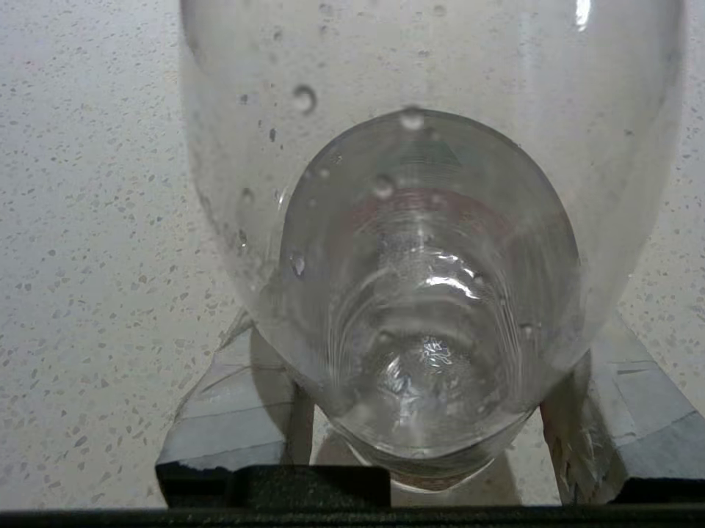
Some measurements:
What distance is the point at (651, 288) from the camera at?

Estimated at 19 centimetres.

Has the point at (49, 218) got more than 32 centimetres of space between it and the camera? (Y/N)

N

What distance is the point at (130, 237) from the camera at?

Estimated at 21 centimetres.

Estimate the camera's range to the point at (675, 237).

The camera is 20 centimetres from the point at (675, 237).

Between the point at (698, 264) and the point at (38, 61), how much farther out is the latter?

8 centimetres farther.

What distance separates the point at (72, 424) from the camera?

Around 18 centimetres.

